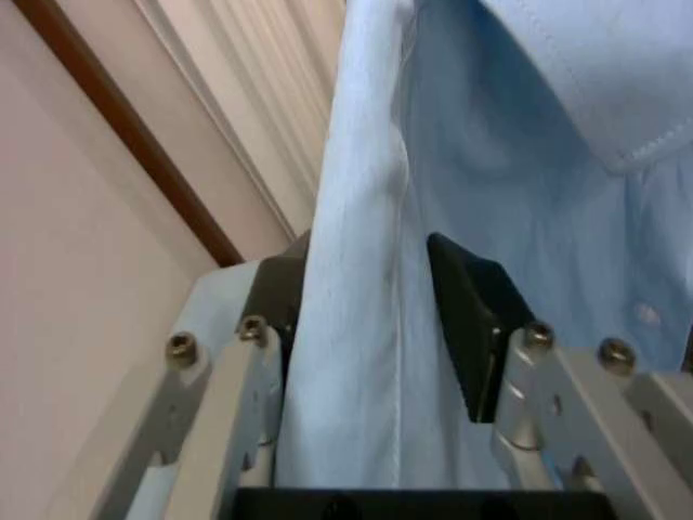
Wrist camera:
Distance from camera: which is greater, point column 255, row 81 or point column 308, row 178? Point column 308, row 178
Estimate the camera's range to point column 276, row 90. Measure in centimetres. 103.0 cm
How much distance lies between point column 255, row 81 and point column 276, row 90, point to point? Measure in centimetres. 6.3 cm
